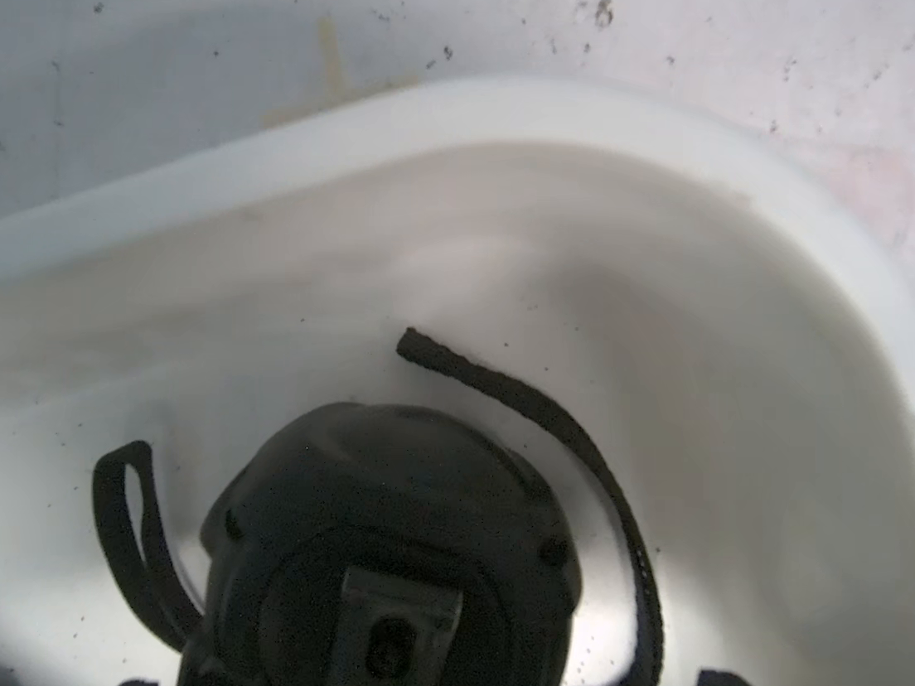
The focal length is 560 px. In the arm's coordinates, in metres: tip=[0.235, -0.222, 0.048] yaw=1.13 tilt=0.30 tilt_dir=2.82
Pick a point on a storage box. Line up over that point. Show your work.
Storage box: at (854, 319)
Where the gripper would land: (426, 685)
Error right in the picture: about 0.043 m
Error up in the picture: about 0.060 m
Picture right, in the arm's axes = (cos(yaw), sin(yaw)) = (cos(1.13), sin(1.13)) = (0.427, 0.904)
Picture up, in the arm's axes = (-sin(yaw), cos(yaw)) = (-0.904, 0.427)
Move = error right * picture right + error up * picture up = 0.043 * (0.427, 0.904) + 0.060 * (-0.904, 0.427) = (-0.036, 0.064) m
New position = tip + move = (0.235, -0.222) + (-0.036, 0.064) = (0.199, -0.158) m
Length of the move = sqrt((-0.036)^2 + 0.064^2) = 0.073 m
Lined up to begin with (within 0.02 m)? 0.073 >= 0.02, so no
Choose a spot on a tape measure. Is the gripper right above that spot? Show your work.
Tape measure: at (382, 595)
Where the gripper would land: (426, 685)
Error right in the picture: about -0.006 m
Error up in the picture: about 0.020 m
Picture right, in the arm's axes = (cos(yaw), sin(yaw)) = (cos(1.13), sin(1.13)) = (0.427, 0.904)
Picture up, in the arm's axes = (-sin(yaw), cos(yaw)) = (-0.904, 0.427)
Move = error right * picture right + error up * picture up = -0.006 * (0.427, 0.904) + 0.020 * (-0.904, 0.427) = (-0.021, 0.003) m
New position = tip + move = (0.235, -0.222) + (-0.021, 0.003) = (0.214, -0.219) m
Length of the move = sqrt((-0.021)^2 + 0.003^2) = 0.021 m
Lined up (within 0.02 m)? 0.021 >= 0.02, so no
